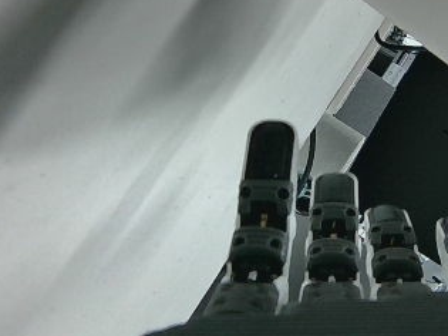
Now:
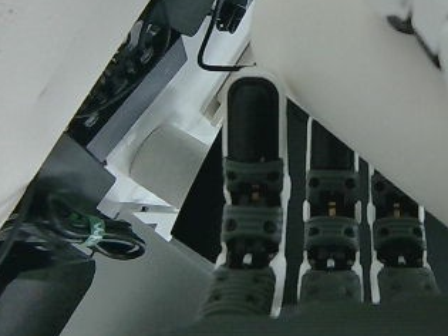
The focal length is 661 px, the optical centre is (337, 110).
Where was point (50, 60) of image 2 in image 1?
[367, 25]
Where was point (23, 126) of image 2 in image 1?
[335, 79]
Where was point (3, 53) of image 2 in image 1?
[361, 15]
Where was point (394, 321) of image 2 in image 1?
on the gripper
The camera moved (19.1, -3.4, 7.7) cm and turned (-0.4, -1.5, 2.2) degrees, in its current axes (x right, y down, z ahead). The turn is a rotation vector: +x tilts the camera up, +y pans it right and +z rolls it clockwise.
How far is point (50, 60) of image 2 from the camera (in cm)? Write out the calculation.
Match in image 1: (367, 25)
Lens distortion: small
With the camera's turn undone = (367, 25) rotated by (0.4, 1.5, -2.2) degrees = (381, 19)
Parallax in x = 381 - 50 = 331 px
Pixels from centre = 381 - 337 = 44 px
Depth = (focal length * move right - pixels from centre * move ahead) / parallax = (661 * 19.1 - 44 * 7.7) / 331 = (12625.1 - 338.8) / 331 = 12286.3 / 331 = 37.1 cm
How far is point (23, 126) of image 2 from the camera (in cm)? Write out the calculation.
Match in image 1: (335, 79)
Lens distortion: small
With the camera's turn undone = (335, 79) rotated by (0.4, 1.5, -2.2) degrees = (351, 74)
Parallax in x = 351 - 23 = 328 px
Pixels from centre = 351 - 337 = 14 px
Depth = (focal length * move right - pixels from centre * move ahead) / parallax = (661 * 19.1 - 14 * 7.7) / 328 = (12625.1 - 107.8) / 328 = 12517.3 / 328 = 38.2 cm
